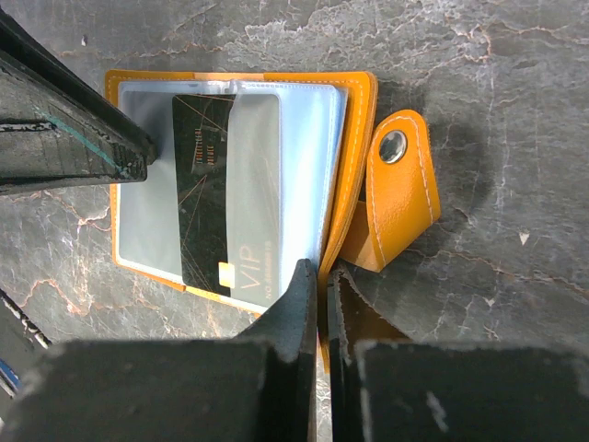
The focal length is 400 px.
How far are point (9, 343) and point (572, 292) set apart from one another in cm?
40.0

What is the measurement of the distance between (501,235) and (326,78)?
0.078 m

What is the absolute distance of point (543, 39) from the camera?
10.6 cm

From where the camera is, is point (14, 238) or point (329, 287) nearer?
point (329, 287)

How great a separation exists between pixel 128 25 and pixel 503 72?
180mm

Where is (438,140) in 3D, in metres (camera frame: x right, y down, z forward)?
(0.047, -0.026, 0.127)

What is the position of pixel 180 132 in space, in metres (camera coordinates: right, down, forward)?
(-0.049, -0.039, 0.178)

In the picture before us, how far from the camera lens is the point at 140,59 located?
0.204 meters

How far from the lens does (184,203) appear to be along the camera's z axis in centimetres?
18.2

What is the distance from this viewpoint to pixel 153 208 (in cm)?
19.7

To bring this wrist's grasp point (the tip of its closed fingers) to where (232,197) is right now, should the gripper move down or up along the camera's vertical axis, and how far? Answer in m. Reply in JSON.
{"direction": "up", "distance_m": 0.027}

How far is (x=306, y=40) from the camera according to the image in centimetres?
15.0

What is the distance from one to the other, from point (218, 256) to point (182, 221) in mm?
26

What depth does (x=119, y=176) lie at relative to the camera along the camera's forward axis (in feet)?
0.558

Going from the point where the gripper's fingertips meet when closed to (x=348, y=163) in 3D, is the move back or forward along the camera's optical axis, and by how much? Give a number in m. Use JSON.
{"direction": "back", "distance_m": 0.020}

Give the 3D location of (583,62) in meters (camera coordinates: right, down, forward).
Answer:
(0.079, -0.044, 0.102)

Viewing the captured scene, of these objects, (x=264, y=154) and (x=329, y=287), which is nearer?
(x=329, y=287)

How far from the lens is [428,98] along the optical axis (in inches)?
4.99

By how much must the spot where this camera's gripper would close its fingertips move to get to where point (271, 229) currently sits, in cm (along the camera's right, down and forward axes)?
(-2.0, -1.4, 0.4)

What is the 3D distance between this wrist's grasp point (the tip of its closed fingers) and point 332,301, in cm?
4.6

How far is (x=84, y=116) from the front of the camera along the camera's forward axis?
6.16 inches

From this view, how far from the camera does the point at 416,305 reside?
14.0 cm

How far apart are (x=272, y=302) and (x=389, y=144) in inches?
3.12

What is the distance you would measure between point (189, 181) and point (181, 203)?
1.1 cm

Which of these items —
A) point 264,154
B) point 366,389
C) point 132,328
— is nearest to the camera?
point 366,389

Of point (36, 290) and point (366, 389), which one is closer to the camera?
point (366, 389)

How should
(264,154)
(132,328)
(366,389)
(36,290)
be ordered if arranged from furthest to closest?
(36,290), (132,328), (264,154), (366,389)
